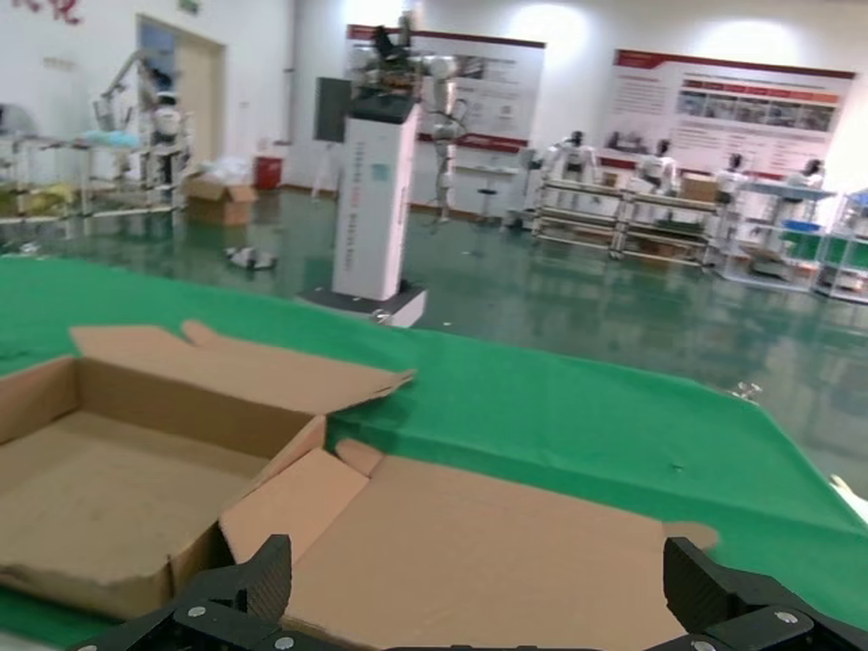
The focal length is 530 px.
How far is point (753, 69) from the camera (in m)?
5.720
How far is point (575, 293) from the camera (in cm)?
437.9
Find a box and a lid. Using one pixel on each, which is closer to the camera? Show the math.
Box: pixel (214, 204), depth ≈ 523.3 cm
Lid: pixel (281, 379), depth ≈ 55.6 cm
Compare the depths: 55.6 < 523.3
Closer: lid
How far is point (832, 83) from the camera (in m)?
5.601
